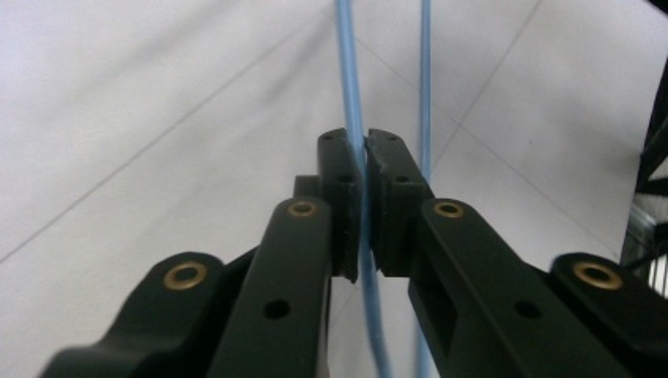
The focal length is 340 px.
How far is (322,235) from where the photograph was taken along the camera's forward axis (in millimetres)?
72

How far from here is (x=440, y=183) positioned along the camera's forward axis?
0.520 feet

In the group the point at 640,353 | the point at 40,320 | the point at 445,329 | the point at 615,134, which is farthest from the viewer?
the point at 615,134

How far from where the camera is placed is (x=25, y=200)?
10.7 centimetres

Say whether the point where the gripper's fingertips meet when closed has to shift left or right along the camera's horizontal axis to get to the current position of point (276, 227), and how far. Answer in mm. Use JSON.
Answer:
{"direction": "left", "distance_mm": 17}

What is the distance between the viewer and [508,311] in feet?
0.173

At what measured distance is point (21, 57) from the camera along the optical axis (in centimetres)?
12.3

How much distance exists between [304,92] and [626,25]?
0.915 feet

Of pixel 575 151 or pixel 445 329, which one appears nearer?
pixel 445 329

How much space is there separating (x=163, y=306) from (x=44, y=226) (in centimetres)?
8.1

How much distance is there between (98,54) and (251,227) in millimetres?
91

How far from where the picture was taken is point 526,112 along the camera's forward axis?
195 mm

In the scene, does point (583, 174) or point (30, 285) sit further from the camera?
point (583, 174)

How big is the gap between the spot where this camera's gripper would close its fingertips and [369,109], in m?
0.065

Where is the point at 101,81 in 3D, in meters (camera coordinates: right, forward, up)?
(-0.088, 0.129, 0.041)

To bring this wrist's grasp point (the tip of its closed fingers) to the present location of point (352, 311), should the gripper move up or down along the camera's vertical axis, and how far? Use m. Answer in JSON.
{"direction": "down", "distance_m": 0.049}

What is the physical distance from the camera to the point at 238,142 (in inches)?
5.36

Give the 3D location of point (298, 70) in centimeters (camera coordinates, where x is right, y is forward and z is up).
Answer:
(-1.6, 15.8, 5.5)

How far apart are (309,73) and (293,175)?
0.175 ft

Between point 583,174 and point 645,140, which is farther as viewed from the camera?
point 645,140

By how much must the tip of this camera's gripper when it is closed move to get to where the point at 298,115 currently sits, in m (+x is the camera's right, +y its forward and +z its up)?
(-0.020, 0.042, 0.027)

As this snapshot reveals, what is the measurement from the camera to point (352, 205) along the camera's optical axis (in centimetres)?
9.0

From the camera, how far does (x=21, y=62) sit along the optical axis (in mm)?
122

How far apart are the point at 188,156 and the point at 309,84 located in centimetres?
6.4

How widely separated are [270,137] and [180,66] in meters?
0.047

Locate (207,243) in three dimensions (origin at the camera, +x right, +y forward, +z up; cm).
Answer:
(-4.4, 11.9, -1.9)

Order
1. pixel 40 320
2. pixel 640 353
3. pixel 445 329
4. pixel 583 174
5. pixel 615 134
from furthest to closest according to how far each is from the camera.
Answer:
pixel 615 134 > pixel 583 174 > pixel 40 320 > pixel 445 329 > pixel 640 353
